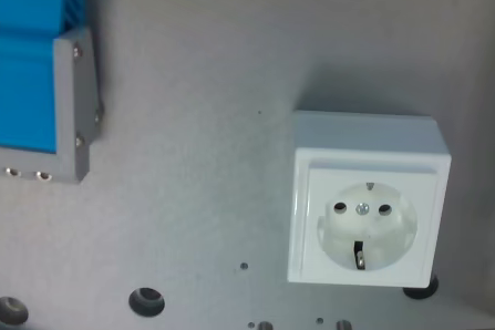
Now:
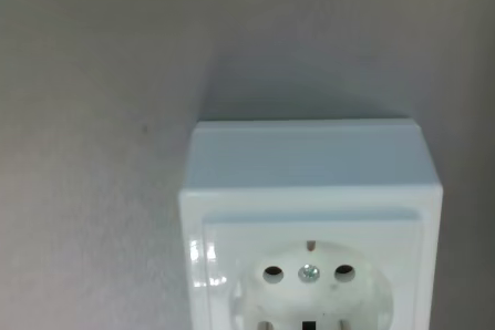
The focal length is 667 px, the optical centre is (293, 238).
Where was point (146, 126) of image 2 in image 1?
[260, 111]
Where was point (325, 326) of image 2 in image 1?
[369, 244]
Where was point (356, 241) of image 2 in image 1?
[398, 185]
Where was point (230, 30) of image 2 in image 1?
[323, 53]
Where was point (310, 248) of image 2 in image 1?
[369, 188]
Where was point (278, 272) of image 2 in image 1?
[343, 207]
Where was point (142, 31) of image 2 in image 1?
[267, 50]
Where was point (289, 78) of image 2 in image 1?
[356, 85]
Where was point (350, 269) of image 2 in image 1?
[388, 208]
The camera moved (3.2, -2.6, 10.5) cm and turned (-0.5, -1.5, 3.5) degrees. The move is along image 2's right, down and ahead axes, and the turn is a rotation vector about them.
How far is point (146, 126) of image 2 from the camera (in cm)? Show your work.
Match in image 1: (260, 111)
Lens distortion: small
Without the rotation = (260, 111) rotated by (0.5, 1.5, -3.5) degrees = (270, 107)
Shift in x = 270 − 146 = 124 px
Pixels from centre = 270 − 293 = -23 px
Depth = (focal length × move right − pixels from centre × move ahead) ÷ shift = (667 × 3.2 − (-23) × 10.5) ÷ 124 = (2134.4 − (-241.5)) ÷ 124 = 2375.9 ÷ 124 = 19.2 cm
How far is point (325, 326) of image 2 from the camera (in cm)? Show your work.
Match in image 1: (369, 244)
Lens distortion: small
Without the rotation = (369, 244) rotated by (0.5, 1.5, -3.5) degrees = (387, 233)
Shift in y = 233 − 326 = -93 px
Pixels from centre = 233 − 238 = -5 px
Depth = (focal length × move down − pixels from centre × move ahead) ÷ shift = (667 × (-2.6) − (-5) × 10.5) ÷ (-93) = (-1734.2 − (-52.5)) ÷ (-93) = -1681.7 ÷ (-93) = 18.1 cm
